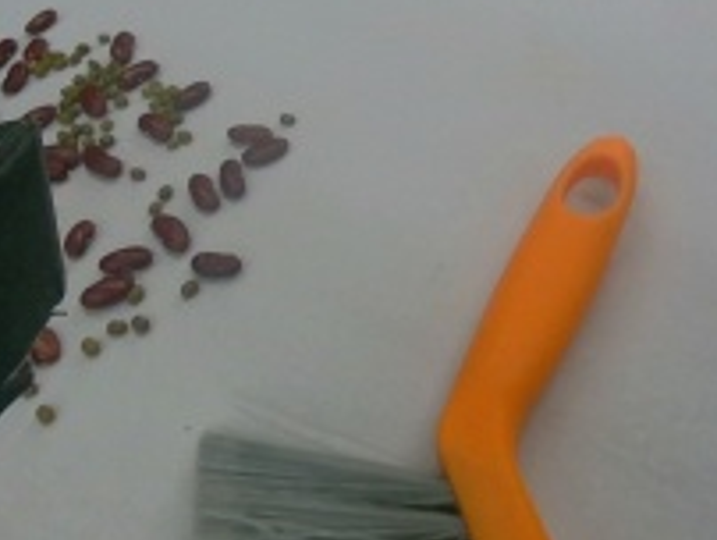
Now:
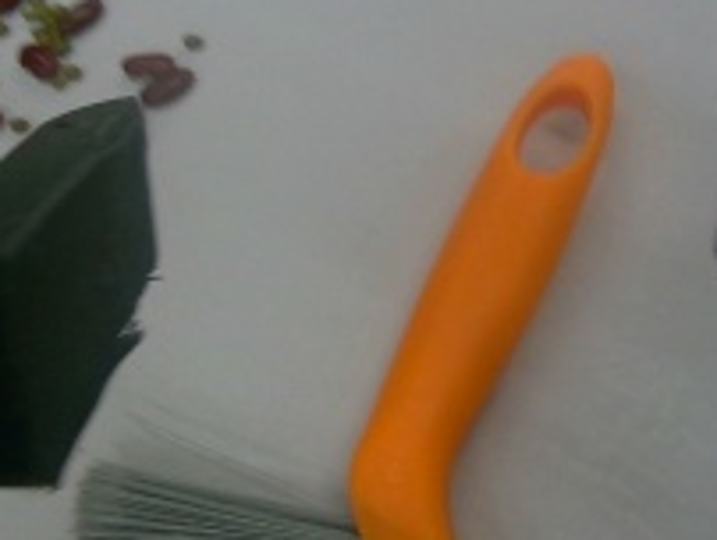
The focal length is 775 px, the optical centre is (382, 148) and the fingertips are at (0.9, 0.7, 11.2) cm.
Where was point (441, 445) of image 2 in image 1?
[511, 418]
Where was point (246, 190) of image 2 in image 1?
[333, 231]
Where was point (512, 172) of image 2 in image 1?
[561, 214]
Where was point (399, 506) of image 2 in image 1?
[482, 454]
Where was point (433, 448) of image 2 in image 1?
[506, 415]
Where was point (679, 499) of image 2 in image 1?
[705, 476]
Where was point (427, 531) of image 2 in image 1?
[506, 473]
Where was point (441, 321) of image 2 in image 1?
[507, 322]
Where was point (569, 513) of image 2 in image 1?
[614, 484]
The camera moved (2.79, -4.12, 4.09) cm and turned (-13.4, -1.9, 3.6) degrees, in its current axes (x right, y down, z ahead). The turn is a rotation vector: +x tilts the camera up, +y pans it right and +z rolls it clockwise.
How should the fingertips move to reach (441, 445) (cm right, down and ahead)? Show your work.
Same point in image 1: (511, 418)
Lens distortion: small
Corrected for the turn = (511, 418) rotated by (13.4, 1.9, -3.6) degrees = (541, 219)
Parallax in y = 219 − 445 = -226 px
Pixels from centre = 219 − 148 = 71 px
Depth = (focal length × move down − pixels from centre × move ahead) / parallax = (775 × (-4.12) − 71 × 4.09) / (-226) = (-3193 − 290.39) / (-226) = -3483.39 / (-226) = 15.4 cm
Right of the camera = (x − centre x) × depth / focal length = (441 − 382) × 15.4 / 775 = 1.2 cm
Down from the camera = (y − centre y) × depth / focal length = (445 − 148) × 15.4 / 775 = 5.9 cm
From the fingertips = (right, down, depth) − fingertips = (1.2, 5.9, 15.4) − (0.9, 0.7, 11.2) = (0.3, 5.2, 4.2) cm
Would the fingertips close on that exact spot? no
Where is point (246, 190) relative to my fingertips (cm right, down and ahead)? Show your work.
Same point in image 1: (333, 231)
Lens distortion: small
Corrected for the turn = (333, 231) rotated by (13.4, 1.9, -3.6) degrees = (358, 51)
Parallax in y = 51 − 190 = -139 px
Pixels from centre = 51 − 148 = -97 px
Depth = (focal length × move down − pixels from centre × move ahead) / parallax = (775 × (-4.12) − (-97) × 4.09) / (-139) = (-3193 − (-396.73)) / (-139) = -2796.27 / (-139) = 20.1 cm
Right of the camera = (x − centre x) × depth / focal length = (246 − 382) × 20.1 / 775 = -3.5 cm
Down from the camera = (y − centre y) × depth / focal length = (190 − 148) × 20.1 / 775 = 1.1 cm
From the fingertips = (right, down, depth) − fingertips = (-3.5, 1.1, 20.1) − (0.9, 0.7, 11.2) = (-4.4, 0.4, 8.9) cm
Would the fingertips close on that exact spot? no
